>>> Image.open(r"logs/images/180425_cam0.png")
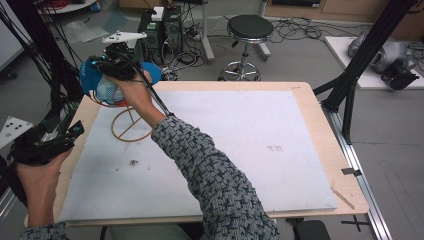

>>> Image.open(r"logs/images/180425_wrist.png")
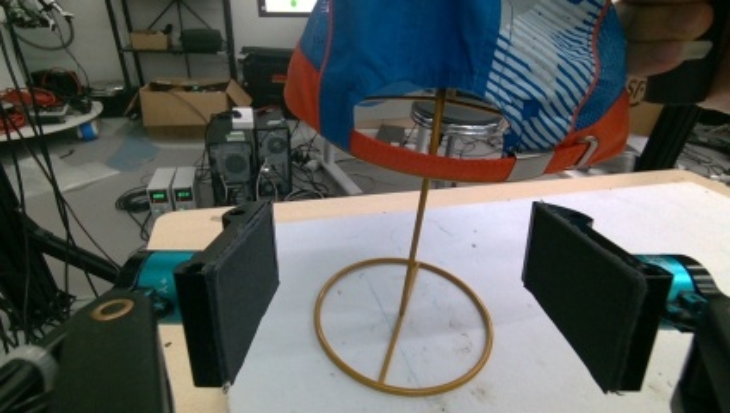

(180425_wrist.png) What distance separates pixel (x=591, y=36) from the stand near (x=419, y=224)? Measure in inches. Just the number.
6.5
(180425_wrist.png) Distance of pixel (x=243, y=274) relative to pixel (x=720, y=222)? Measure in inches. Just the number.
28.2
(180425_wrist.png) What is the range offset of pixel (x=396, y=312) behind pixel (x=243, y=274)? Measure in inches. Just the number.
10.7
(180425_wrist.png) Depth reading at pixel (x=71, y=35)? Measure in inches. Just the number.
99.2
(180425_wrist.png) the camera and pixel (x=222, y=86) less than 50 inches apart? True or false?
False
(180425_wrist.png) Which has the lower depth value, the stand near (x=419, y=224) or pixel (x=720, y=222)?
stand near (x=419, y=224)
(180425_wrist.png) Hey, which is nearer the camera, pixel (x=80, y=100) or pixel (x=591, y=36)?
pixel (x=591, y=36)
